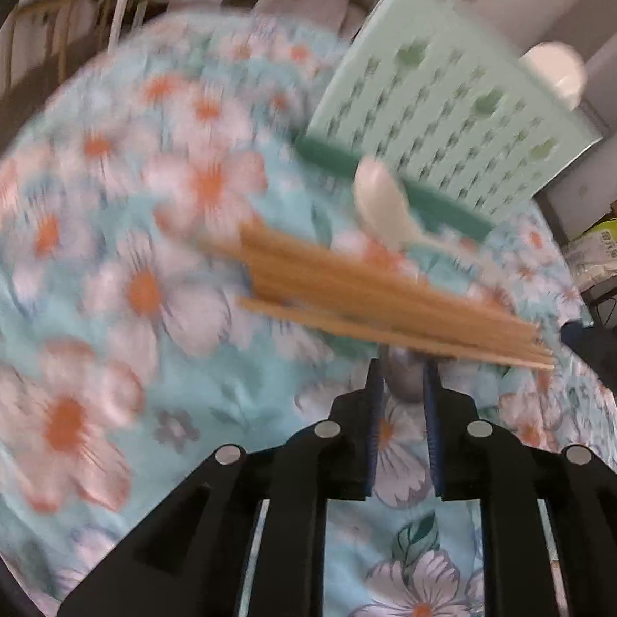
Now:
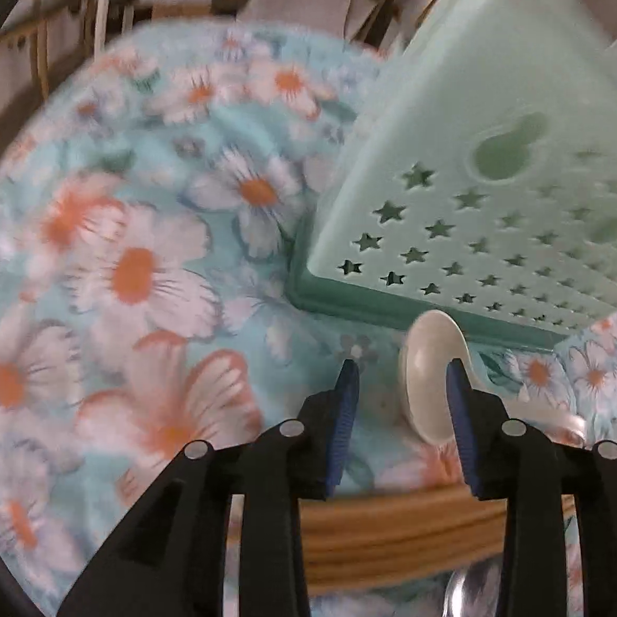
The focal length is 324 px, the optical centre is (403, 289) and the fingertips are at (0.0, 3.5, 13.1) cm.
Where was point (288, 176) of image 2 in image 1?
[298, 99]
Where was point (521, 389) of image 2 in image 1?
[454, 257]
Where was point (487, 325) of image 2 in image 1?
[422, 192]
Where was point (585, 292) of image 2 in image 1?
[490, 165]
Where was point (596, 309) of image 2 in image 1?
[507, 189]
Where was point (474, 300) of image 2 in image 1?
[408, 165]
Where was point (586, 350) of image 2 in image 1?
[518, 253]
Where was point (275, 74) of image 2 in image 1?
[291, 46]
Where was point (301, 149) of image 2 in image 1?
[307, 87]
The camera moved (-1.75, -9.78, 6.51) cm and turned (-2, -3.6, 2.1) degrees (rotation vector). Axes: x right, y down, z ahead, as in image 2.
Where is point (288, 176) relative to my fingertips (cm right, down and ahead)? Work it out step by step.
In image 1: (298, 99)
Lens distortion: too large to triangulate
Depth ≈ 15.0 cm
Right of the camera ≈ -5.8 cm
Down from the camera ≈ -5.8 cm
Offset = (right, down, depth) - fingertips = (-5.8, -5.8, 15.0) - (0.0, 3.5, 13.1) = (-5.8, -9.3, 1.9) cm
Would closing now pinch that exact spot? no
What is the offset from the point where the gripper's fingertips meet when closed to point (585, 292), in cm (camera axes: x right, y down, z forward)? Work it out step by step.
In image 1: (490, 165)
Lens distortion: too large to triangulate
Depth ≈ 13.7 cm
Right of the camera ≈ 8.7 cm
Down from the camera ≈ 0.1 cm
Offset = (right, down, depth) - fingertips = (8.7, 0.1, 13.7) - (0.0, 3.5, 13.1) = (8.7, -3.4, 0.6) cm
Would closing now pinch that exact spot? no
